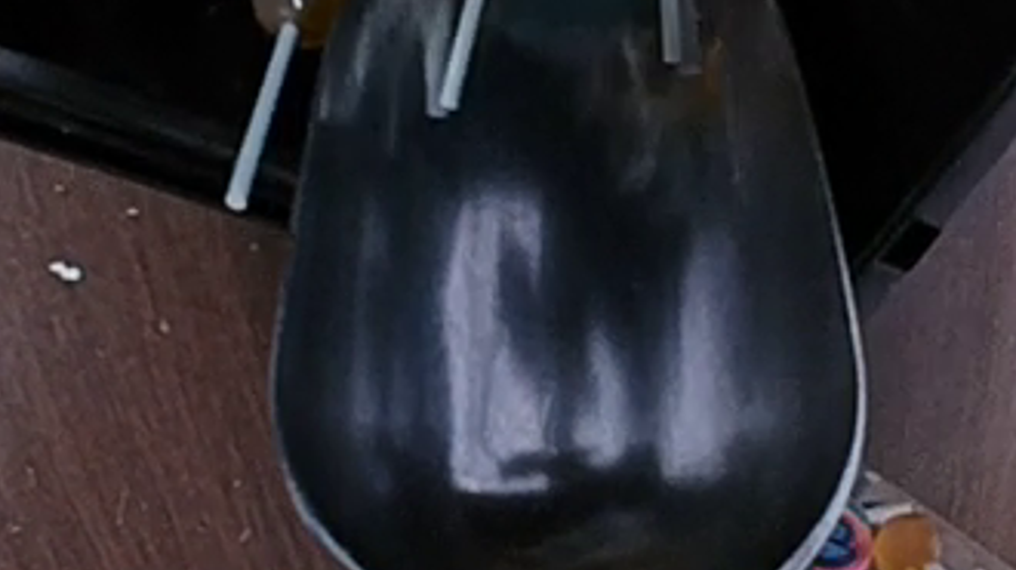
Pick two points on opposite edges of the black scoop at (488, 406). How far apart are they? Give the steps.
Actual span ≈ 6.1 cm
Edge pixels: (272, 406), (863, 406)
Span in the image = 863 - 272 = 591 px
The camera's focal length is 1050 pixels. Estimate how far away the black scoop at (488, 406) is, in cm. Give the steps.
Depth = focal length · actual span / span in the image = 1050 · 6.1 / 591 = 10.8 cm
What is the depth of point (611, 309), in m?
0.107
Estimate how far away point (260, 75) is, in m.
0.133
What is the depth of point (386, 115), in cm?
11.8
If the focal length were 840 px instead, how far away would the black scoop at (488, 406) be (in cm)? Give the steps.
Depth = focal length · actual span / span in the image = 840 · 6.1 / 591 = 8.7 cm
